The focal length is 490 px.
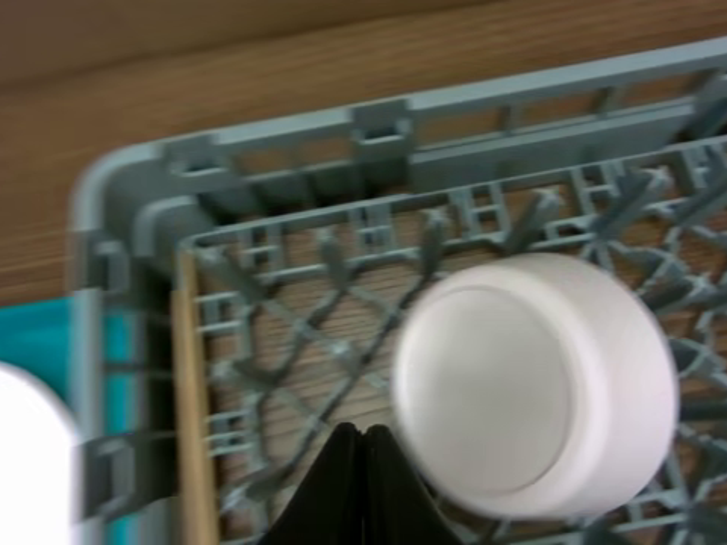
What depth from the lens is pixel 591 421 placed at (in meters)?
0.191

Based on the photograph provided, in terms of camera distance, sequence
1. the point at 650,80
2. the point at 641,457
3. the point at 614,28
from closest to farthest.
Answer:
1. the point at 641,457
2. the point at 650,80
3. the point at 614,28

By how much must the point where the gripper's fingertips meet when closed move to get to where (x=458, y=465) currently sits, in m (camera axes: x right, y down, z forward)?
(0.039, 0.043, 0.102)

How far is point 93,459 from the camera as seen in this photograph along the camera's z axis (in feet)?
0.655

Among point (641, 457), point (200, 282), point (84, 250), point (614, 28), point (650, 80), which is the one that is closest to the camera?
point (641, 457)

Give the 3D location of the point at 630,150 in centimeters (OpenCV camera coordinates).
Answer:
(16.4, -7.5, 30.1)

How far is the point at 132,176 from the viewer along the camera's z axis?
0.804ft

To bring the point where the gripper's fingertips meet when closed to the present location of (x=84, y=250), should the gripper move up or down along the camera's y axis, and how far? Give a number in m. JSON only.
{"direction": "up", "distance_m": 0.045}

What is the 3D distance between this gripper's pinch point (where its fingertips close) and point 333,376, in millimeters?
201

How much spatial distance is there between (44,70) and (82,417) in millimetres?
302

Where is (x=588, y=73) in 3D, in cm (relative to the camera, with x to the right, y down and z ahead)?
(10.6, -9.4, 23.1)

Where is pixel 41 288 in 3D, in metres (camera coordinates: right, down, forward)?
(-0.220, 0.011, 0.332)

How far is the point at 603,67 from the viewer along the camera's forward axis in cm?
23.1

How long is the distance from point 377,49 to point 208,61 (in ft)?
0.432

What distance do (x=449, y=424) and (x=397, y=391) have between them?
0.096 ft

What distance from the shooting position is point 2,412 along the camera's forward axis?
0.300 metres

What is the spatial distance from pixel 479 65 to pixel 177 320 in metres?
0.274

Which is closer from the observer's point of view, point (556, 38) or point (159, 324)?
point (159, 324)

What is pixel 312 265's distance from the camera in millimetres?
305

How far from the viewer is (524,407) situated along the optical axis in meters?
0.194

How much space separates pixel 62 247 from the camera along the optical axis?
13.40 inches

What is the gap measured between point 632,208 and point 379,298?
0.480 ft

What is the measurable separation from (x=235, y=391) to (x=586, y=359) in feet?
0.633

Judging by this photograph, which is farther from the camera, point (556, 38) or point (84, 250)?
point (556, 38)

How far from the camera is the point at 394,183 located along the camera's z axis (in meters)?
0.305

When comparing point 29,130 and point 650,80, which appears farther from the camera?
point 29,130

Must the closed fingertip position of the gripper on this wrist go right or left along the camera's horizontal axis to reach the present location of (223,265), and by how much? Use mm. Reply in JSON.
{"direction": "left", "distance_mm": 72}
